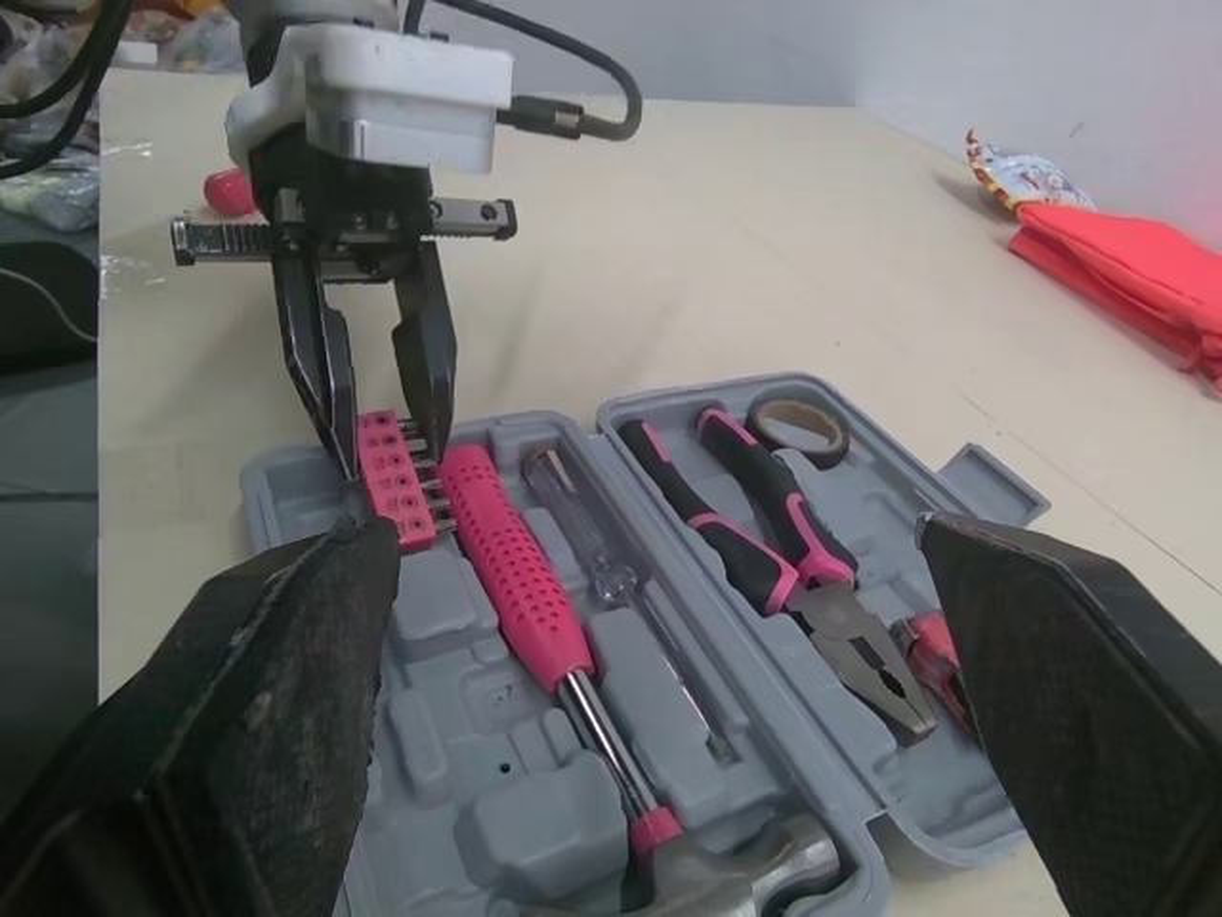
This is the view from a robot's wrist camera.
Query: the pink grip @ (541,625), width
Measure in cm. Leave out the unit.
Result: 2.0
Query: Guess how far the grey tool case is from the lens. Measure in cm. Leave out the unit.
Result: 17.3
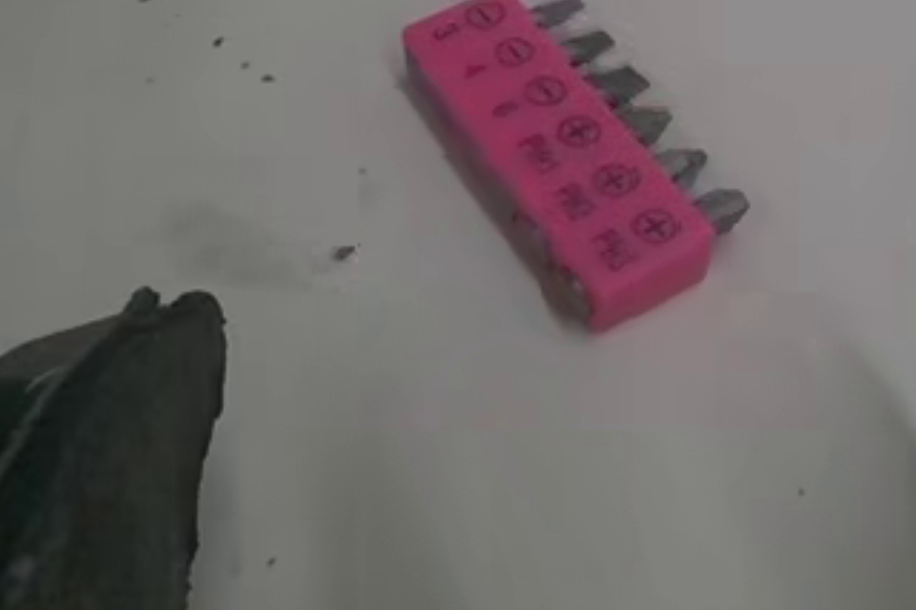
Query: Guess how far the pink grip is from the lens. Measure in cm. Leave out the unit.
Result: 13.1
